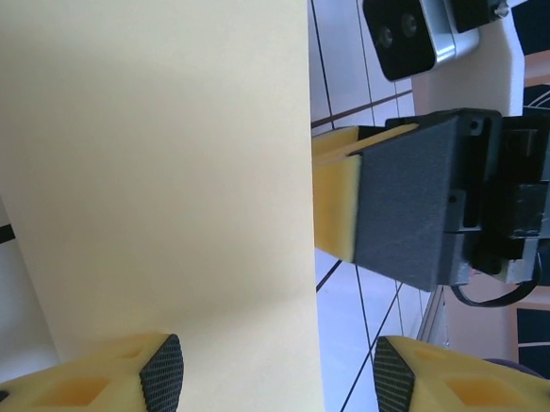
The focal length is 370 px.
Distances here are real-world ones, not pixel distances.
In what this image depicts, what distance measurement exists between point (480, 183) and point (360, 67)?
23.4 cm

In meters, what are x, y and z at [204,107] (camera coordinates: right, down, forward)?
(-0.018, -0.025, 0.095)

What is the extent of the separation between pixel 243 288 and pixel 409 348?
0.05m

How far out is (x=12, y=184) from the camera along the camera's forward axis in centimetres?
8.9

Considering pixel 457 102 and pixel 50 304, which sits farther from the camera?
pixel 457 102

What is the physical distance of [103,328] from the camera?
97mm

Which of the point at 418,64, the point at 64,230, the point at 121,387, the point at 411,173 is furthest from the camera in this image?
the point at 418,64

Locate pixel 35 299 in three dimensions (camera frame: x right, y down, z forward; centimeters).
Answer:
(-6.5, 2.5, 9.9)

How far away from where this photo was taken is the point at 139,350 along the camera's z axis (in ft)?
0.26

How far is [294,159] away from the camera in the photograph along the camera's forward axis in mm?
107

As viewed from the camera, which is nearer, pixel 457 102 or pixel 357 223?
pixel 357 223

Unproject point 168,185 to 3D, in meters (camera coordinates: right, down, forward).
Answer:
(-0.027, -0.005, 0.095)

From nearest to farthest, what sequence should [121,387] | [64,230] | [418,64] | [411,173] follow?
[121,387] → [64,230] → [411,173] → [418,64]

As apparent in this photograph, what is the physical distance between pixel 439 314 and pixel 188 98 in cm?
62.5

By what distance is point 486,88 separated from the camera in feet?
0.49

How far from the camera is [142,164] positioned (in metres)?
0.09

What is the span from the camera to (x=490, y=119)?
0.12 metres

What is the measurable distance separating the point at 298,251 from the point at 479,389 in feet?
0.19

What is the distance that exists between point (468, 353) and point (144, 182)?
74.9cm

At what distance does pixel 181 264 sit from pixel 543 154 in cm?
11.9

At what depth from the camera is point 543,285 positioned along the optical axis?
0.58m

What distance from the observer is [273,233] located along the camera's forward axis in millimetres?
109

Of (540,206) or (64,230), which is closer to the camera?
(64,230)
